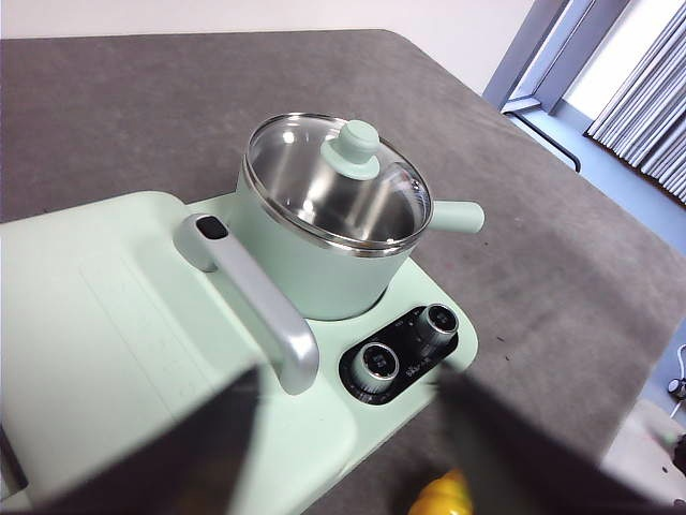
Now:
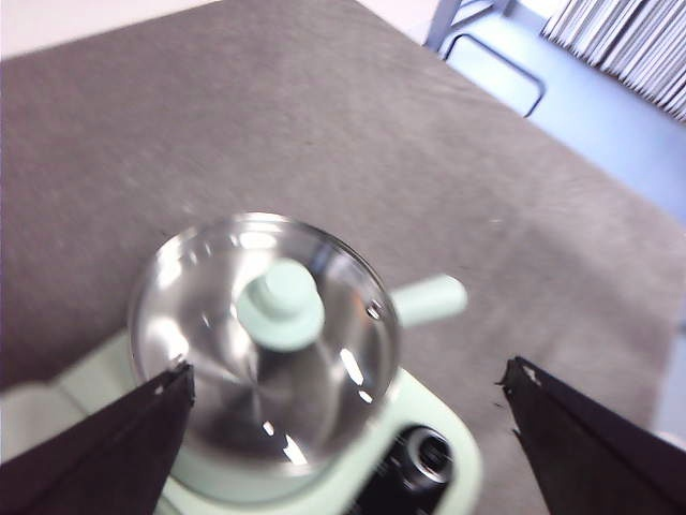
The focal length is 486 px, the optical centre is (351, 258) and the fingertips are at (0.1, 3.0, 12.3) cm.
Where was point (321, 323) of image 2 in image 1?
[377, 174]
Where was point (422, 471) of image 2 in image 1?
[432, 325]
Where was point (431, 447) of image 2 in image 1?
[439, 312]
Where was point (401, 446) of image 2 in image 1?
[415, 315]
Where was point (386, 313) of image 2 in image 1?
[423, 197]
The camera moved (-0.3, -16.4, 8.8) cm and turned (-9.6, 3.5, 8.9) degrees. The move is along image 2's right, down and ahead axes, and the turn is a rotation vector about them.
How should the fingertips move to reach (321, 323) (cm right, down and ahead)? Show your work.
In image 1: (377, 174)
Lens distortion: small
With the camera's turn undone = (377, 174) rotated by (9.6, -3.5, -8.9) degrees = (327, 86)
Shift in y = 86 − 323 = -237 px
Pixels from centre = 86 − 258 = -172 px
Depth = (focal length × move down − pixels from centre × move ahead) ÷ shift = (486 × (-16.4) − (-172) × 8.8) ÷ (-237) = (-7970.4 − (-1513.6)) ÷ (-237) = -6456.8 ÷ (-237) = 27.2 cm
Right of the camera = (x − centre x) × depth ÷ focal length = (321 − 351) × 27.2 ÷ 486 = -1.7 cm
Down from the camera = (y − centre y) × depth ÷ focal length = (323 − 258) × 27.2 ÷ 486 = 3.6 cm
From the fingertips = (right, down, depth) − fingertips = (-1.7, 3.6, 27.2) − (0.1, 3.0, 12.3) = (-1.8, 0.6, 14.9) cm
Between the fingers? no
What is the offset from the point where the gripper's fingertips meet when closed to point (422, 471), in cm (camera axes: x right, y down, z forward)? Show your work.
In image 1: (432, 325)
Lens distortion: small
With the camera's turn undone = (432, 325) rotated by (9.6, -3.5, -8.9) degrees = (404, 232)
Shift in y = 232 − 471 = -239 px
Pixels from centre = 232 − 258 = -26 px
Depth = (focal length × move down − pixels from centre × move ahead) ÷ shift = (486 × (-16.4) − (-26) × 8.8) ÷ (-239) = (-7970.4 − (-228.8)) ÷ (-239) = -7741.6 ÷ (-239) = 32.4 cm
Right of the camera = (x − centre x) × depth ÷ focal length = (422 − 351) × 32.4 ÷ 486 = 4.7 cm
Down from the camera = (y − centre y) × depth ÷ focal length = (471 − 258) × 32.4 ÷ 486 = 14.2 cm
From the fingertips = (right, down, depth) − fingertips = (4.7, 14.2, 32.4) − (0.1, 3.0, 12.3) = (4.6, 11.2, 20.1) cm
Between the fingers? no
